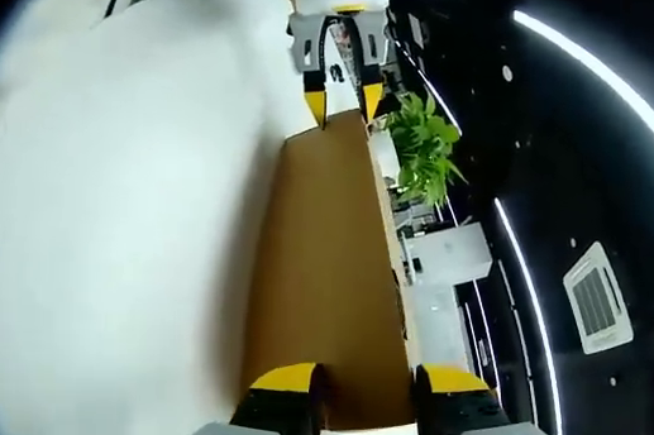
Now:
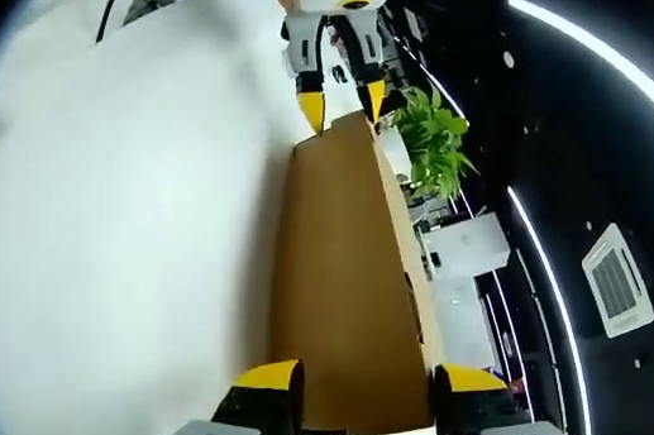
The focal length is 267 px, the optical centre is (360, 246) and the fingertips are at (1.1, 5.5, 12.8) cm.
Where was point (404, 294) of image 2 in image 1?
[390, 291]
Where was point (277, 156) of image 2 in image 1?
[267, 149]
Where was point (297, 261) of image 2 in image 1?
[277, 255]
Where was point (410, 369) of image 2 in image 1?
[392, 366]
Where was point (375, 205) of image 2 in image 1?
[366, 201]
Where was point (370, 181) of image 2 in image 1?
[362, 177]
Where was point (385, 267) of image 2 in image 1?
[372, 263]
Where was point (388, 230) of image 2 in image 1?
[379, 227]
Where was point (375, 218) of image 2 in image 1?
[365, 213]
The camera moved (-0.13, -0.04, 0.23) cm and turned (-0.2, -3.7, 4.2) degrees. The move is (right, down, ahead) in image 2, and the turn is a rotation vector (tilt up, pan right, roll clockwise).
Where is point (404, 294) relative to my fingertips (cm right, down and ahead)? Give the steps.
Same point in image 1: (390, 291)
Lens distortion: small
Without the rotation = (390, 291) rotated by (0.2, 3.7, -4.2) degrees = (411, 288)
Parallax in x = 411 - 404 = 7 px, too small to triangulate
Depth ≈ 13.4 cm
Right of the camera = (x - centre x) × depth / focal length = (404 - 360) × 13.4 / 267 = 2.2 cm
Down from the camera = (y - centre y) × depth / focal length = (294 - 246) × 13.4 / 267 = 2.4 cm
From the fingertips = (right, down, depth) - fingertips = (2.2, 2.4, 13.4) - (1.1, 5.5, 12.8) = (1.1, -3.1, 0.6) cm
Between the fingers? no
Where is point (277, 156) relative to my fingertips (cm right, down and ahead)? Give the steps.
Same point in image 1: (267, 149)
Lens distortion: small
Without the rotation = (267, 149) rotated by (0.2, 3.7, -4.2) degrees = (279, 156)
Parallax in x = 279 - 277 = 2 px, too small to triangulate
Depth ≈ 25.5 cm
Right of the camera ≈ -8.6 cm
Down from the camera ≈ -9.3 cm
From the fingertips = (right, down, depth) - fingertips = (-8.6, -9.3, 25.5) - (1.1, 5.5, 12.8) = (-9.7, -14.8, 12.7) cm
Between the fingers? no
